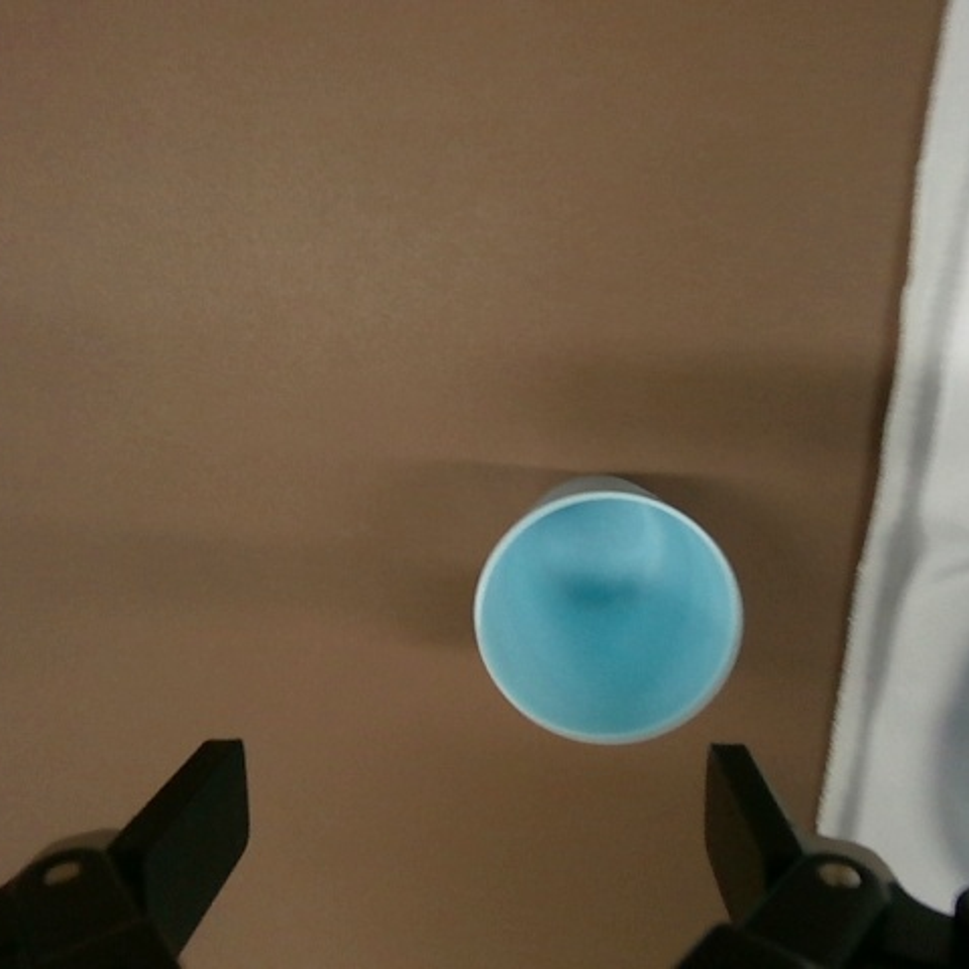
Where does the cup seen at (606,600) sit laterally compared with the fingertips? Round it.
Answer:
right: 4 centimeters
How much reach is still needed along the approach axis to get level with the cup seen at (606,600)? Round it.
Answer:
15 centimeters
